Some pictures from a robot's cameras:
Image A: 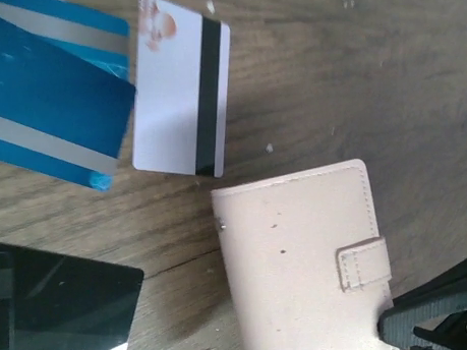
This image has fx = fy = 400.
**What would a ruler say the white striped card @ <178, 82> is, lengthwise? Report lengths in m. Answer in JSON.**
{"answer_m": 0.086}

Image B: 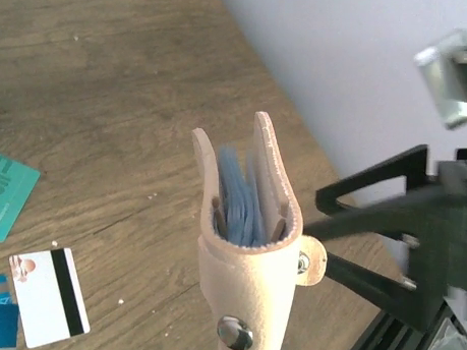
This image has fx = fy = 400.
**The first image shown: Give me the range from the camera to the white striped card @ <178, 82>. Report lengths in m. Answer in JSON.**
{"answer_m": 0.208}

